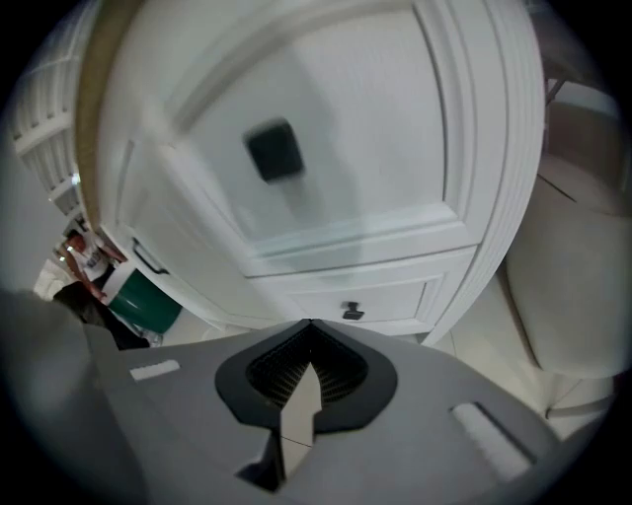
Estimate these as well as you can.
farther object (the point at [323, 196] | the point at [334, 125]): The point at [323, 196].
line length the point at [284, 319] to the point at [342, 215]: 0.31 m.
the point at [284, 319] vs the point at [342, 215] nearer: The point at [342, 215].
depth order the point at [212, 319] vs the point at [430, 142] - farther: The point at [212, 319].
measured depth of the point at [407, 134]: 0.08 m.
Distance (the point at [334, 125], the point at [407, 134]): 0.05 m.
